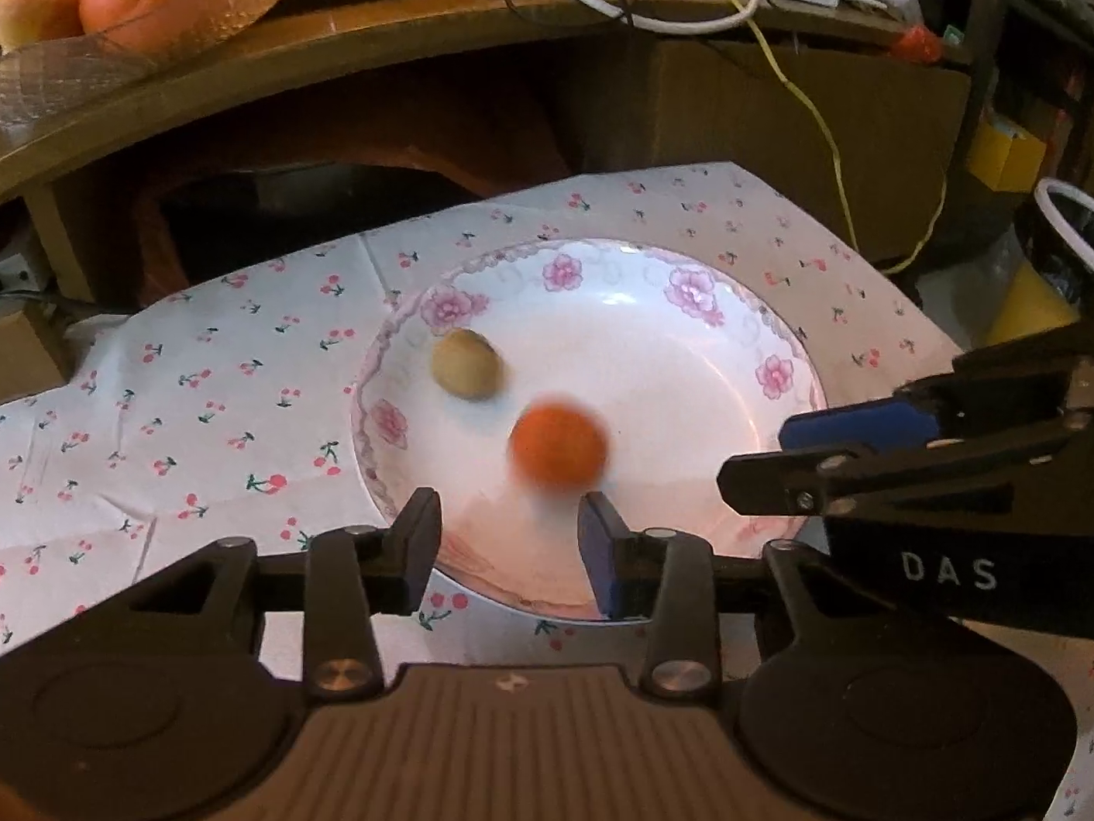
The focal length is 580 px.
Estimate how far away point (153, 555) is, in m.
0.199
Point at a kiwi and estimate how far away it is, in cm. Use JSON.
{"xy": [468, 364], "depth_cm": 23.5}
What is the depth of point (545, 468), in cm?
19.8
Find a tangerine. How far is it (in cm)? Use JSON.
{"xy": [559, 450], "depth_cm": 19.8}
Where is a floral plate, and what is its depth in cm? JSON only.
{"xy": [708, 297], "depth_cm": 25.6}
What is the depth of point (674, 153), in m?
0.399
